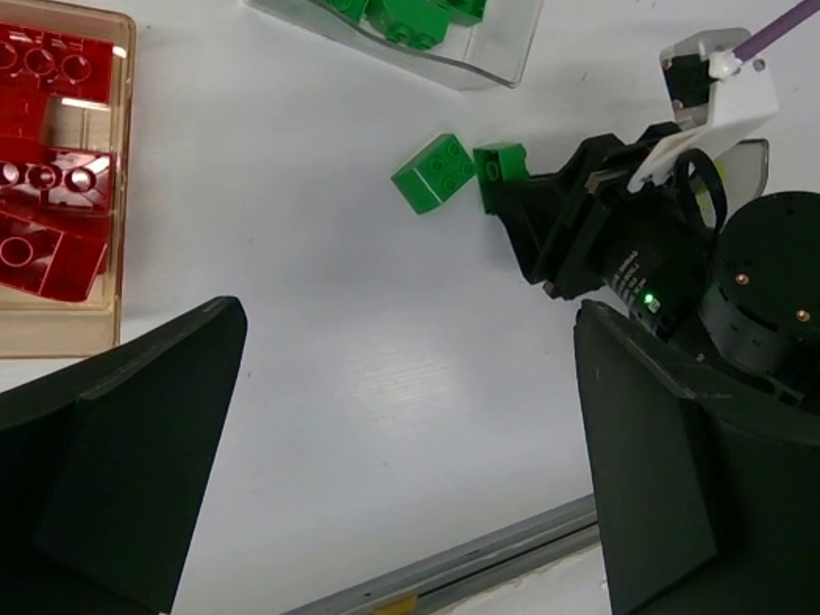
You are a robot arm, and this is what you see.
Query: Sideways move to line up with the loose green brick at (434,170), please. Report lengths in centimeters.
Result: I'd say 1.3 centimeters to the right.
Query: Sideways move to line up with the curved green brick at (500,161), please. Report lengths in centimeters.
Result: I'd say 5.6 centimeters to the right.
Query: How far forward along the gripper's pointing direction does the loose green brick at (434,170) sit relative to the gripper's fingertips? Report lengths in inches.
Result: 8.1 inches from the fingertips.
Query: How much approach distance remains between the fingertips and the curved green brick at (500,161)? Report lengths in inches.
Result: Something like 8.5 inches.
